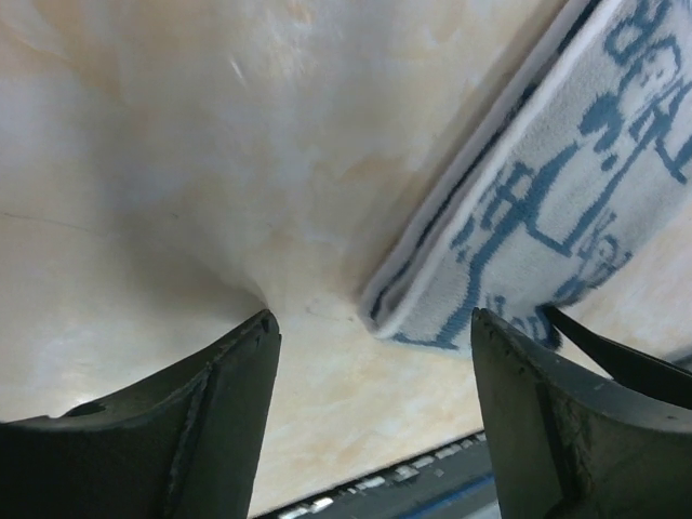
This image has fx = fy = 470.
Can you tell how far pixel x=340, y=350 is from the camera?
[1] 10.5 centimeters
[2] 18.0 centimeters
Answer: [2] 18.0 centimeters
For this image, is the camera closer to pixel x=83, y=260 or not, when compared with pixel x=223, y=288?
[1] No
[2] Yes
Answer: [2] Yes
Checking: how far is pixel x=635, y=414 from my camera right now?
[1] 12.9 centimeters
[2] 6.6 centimeters
Answer: [2] 6.6 centimeters
Would pixel x=54, y=199 be more than 7 centimeters from the camera in this shot?
[1] Yes
[2] No
Answer: [1] Yes
what depth is pixel x=123, y=244 at
[1] 21.7 centimeters
[2] 40.7 centimeters
[3] 11.5 centimeters
Answer: [3] 11.5 centimeters
